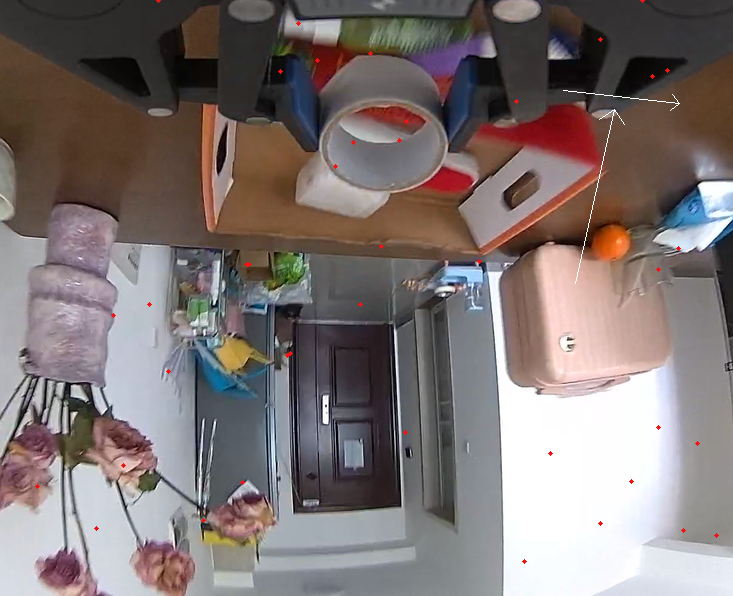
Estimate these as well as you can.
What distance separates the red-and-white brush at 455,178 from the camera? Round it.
It's 0.5 metres away.
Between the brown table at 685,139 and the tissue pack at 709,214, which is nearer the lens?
The brown table is in front.
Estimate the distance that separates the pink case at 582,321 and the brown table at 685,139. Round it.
approx 0.4 metres
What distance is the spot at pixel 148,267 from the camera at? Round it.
That's 1.7 metres.
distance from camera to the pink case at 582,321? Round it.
0.7 metres.
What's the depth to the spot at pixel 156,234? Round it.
Around 0.6 metres.
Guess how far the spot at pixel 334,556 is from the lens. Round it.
4.2 metres.
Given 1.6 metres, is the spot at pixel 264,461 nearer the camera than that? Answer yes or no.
No.
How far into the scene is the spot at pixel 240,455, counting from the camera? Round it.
About 2.9 metres from the camera.
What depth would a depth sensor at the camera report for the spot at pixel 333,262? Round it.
3.3 metres or so.
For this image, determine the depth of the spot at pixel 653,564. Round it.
The spot at pixel 653,564 sits about 2.7 metres away.
